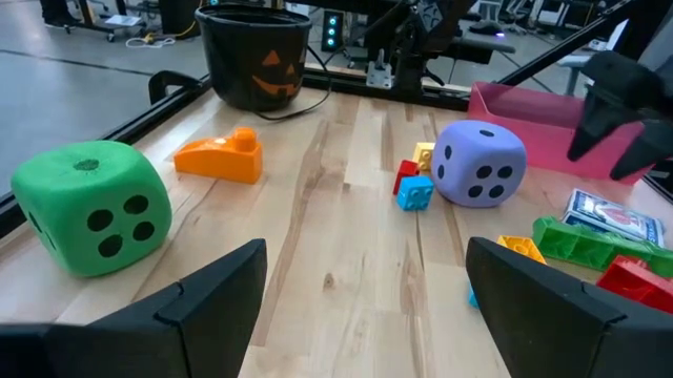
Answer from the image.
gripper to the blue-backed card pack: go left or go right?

right

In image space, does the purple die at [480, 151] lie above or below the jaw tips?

above

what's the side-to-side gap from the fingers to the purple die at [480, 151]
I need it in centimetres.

right by 13.7

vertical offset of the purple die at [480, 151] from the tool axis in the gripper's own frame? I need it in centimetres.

down by 2.7

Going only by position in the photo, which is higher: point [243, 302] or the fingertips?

the fingertips

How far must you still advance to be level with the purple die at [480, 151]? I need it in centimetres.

25.7

